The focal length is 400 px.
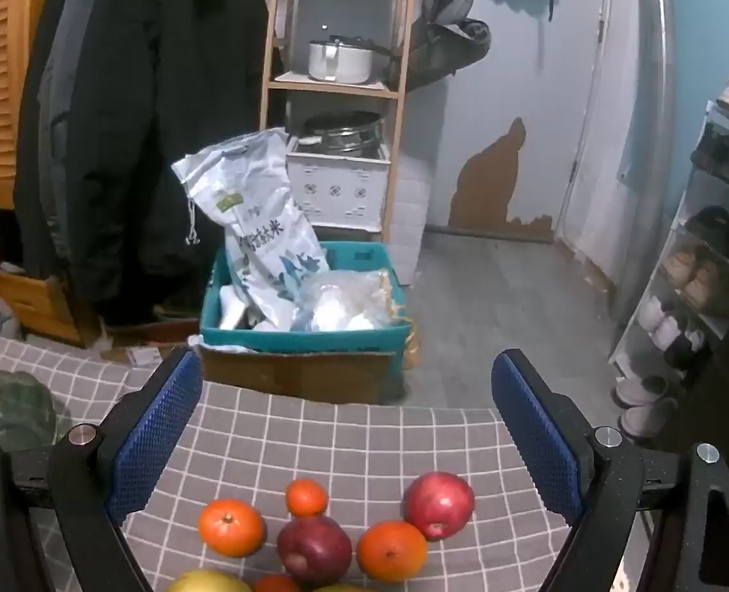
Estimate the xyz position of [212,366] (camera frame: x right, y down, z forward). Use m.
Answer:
(-0.261, 0.128, 0.651)

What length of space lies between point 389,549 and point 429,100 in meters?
1.071

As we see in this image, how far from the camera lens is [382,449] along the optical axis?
449mm

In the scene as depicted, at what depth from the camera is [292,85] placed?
725 millimetres

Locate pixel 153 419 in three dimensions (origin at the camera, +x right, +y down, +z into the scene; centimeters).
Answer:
(-4.9, 3.1, 8.2)

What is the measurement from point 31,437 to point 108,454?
491mm

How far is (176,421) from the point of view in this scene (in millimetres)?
94

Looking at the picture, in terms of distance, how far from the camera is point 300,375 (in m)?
0.680

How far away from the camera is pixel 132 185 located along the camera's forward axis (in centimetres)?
61.4

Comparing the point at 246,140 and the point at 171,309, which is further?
the point at 171,309

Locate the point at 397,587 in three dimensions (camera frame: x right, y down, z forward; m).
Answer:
(0.036, 0.295, 0.320)

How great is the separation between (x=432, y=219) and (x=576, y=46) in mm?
1053

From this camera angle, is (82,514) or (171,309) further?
(171,309)

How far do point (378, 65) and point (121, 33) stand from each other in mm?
611

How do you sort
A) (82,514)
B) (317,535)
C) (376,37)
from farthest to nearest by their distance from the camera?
(376,37)
(317,535)
(82,514)

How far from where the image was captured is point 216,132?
658 millimetres

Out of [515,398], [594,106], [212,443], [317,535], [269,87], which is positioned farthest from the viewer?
[594,106]

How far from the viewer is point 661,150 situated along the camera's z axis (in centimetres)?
105.0

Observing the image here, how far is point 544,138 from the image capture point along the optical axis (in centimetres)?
154.3

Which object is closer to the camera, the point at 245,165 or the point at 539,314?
the point at 245,165

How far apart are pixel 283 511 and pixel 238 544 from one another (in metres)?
0.080

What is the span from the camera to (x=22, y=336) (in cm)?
85.1

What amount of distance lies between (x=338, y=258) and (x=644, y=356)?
103.2 cm
